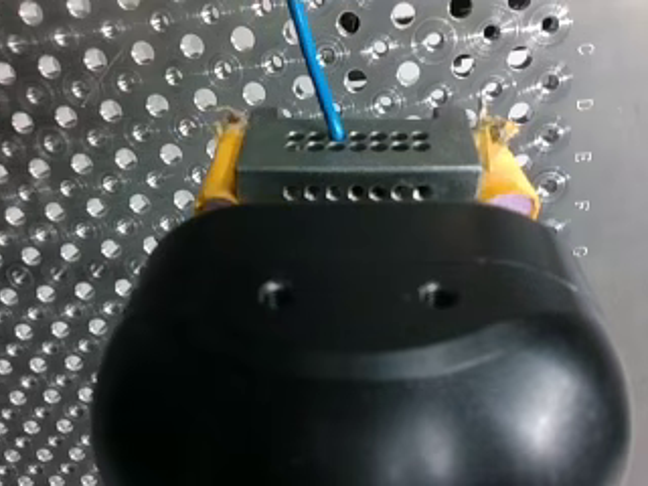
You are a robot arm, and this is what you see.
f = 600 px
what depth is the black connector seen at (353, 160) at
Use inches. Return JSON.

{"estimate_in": 4.1}

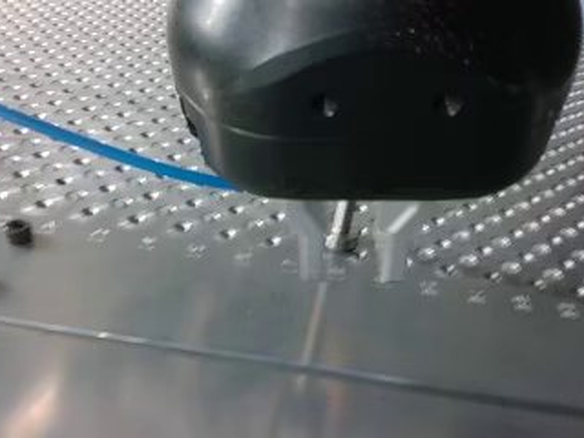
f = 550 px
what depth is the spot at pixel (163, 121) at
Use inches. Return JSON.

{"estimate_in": 13.0}

